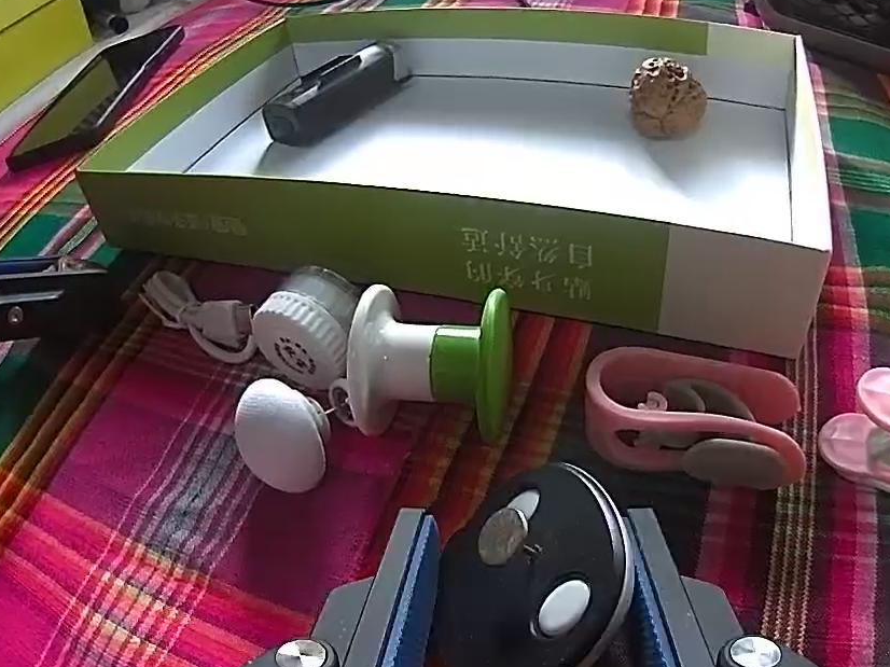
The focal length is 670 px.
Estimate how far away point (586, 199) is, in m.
0.210
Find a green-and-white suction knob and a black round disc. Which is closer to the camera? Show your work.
Green-and-white suction knob: at (394, 361), depth ≈ 13.8 cm
Black round disc: at (490, 643), depth ≈ 10.6 cm
Depths: 10.6 < 13.8
Closer to the camera: black round disc
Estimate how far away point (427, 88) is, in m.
0.277
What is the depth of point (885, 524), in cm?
12.7
